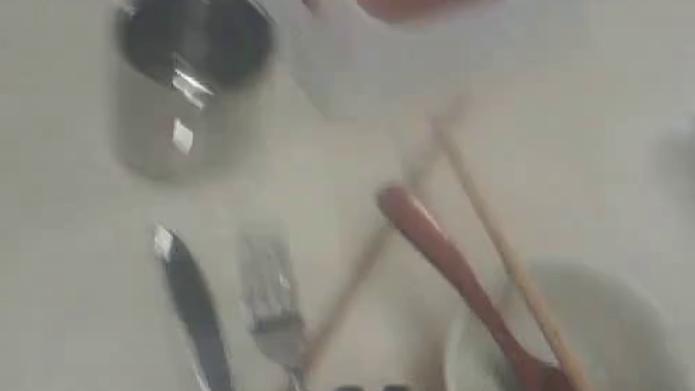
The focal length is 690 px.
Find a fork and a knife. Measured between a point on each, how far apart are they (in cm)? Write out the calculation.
Fork: pixel (269, 279), depth ≈ 32.6 cm
Knife: pixel (190, 296), depth ≈ 31.0 cm
Offset in the image plane ≈ 3.3 cm
Depth offset = 32.6 - 31.0 = 1.6 cm
Total distance = sqrt(offset in the image plane^2 + depth offset^2) = sqrt(3.3^2 + 1.6^2) = 3.7 cm
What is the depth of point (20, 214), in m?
0.306
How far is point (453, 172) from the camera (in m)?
0.392
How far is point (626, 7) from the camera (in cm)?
50.4
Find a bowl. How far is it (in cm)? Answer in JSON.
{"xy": [612, 325], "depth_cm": 36.3}
